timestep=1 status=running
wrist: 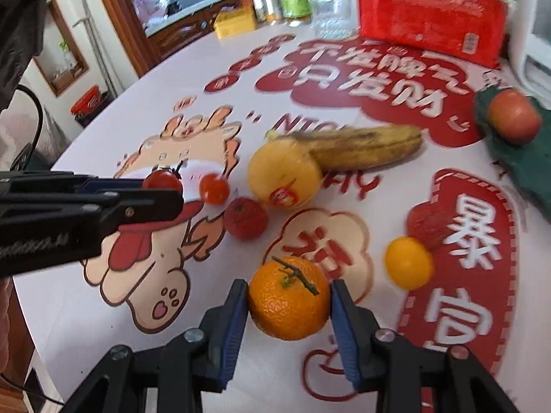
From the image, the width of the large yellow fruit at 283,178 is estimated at 5.1 cm.
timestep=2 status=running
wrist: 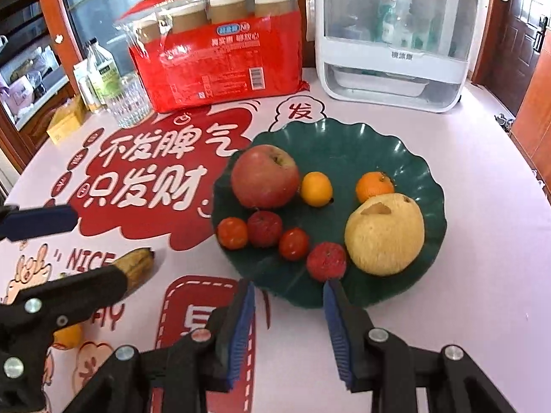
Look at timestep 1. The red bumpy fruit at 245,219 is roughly 3.3 cm across.
